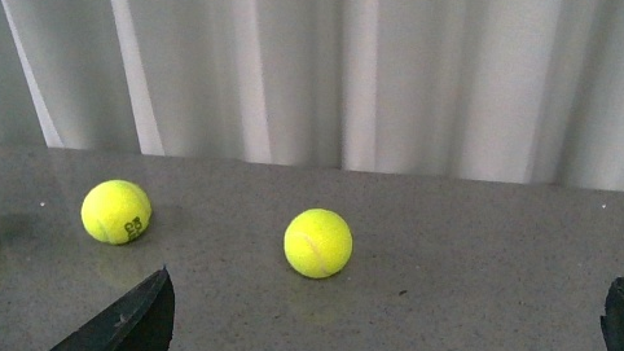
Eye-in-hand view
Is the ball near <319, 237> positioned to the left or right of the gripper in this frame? left
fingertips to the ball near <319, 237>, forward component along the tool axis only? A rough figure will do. around 33 cm
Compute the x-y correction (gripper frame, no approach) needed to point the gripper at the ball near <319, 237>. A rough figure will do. left: 3 cm; down: 23 cm
